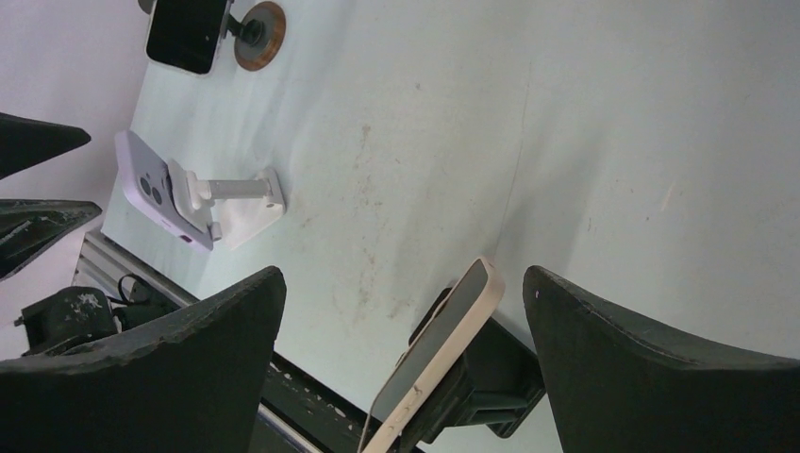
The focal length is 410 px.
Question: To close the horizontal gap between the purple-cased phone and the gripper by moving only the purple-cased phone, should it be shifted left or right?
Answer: right

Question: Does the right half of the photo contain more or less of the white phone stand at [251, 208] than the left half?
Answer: less

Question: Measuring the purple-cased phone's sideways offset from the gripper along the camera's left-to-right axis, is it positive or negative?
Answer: negative

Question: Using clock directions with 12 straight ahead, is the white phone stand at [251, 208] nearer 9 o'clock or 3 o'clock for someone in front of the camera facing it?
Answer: 3 o'clock

